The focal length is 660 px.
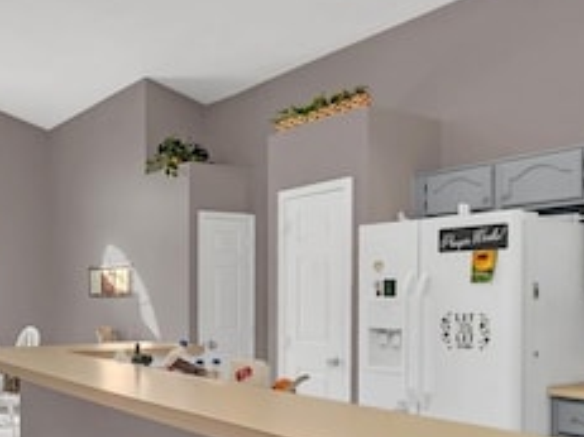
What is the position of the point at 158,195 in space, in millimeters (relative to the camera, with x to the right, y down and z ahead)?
(-1310, -222, 6344)

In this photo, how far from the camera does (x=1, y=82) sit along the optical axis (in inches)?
262

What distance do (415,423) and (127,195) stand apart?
224 inches

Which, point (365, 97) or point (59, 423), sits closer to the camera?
point (59, 423)

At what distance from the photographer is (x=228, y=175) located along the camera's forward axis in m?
6.38

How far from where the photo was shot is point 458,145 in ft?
16.8

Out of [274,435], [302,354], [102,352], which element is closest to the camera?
[274,435]

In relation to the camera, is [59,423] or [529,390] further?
[529,390]

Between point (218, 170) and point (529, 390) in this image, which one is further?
point (218, 170)

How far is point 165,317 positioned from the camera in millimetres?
6132

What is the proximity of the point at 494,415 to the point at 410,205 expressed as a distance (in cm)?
159

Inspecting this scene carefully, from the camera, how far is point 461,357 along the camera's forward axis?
393 centimetres

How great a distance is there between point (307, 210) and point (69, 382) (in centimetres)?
324

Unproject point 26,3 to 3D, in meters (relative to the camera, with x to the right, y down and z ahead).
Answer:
(-2.05, -1.68, 4.97)

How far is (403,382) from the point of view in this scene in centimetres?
412

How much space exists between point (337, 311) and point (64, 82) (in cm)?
384

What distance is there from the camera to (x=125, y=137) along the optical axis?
6734 mm

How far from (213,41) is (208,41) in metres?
0.04

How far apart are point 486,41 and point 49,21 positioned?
10.5 ft

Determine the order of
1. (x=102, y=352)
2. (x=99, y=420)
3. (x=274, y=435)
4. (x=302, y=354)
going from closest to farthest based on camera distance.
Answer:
(x=274, y=435) < (x=99, y=420) < (x=102, y=352) < (x=302, y=354)

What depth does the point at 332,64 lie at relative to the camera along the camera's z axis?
5.97 meters

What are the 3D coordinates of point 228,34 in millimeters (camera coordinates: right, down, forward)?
(-574, -1476, 5637)

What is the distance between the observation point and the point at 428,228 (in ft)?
13.5
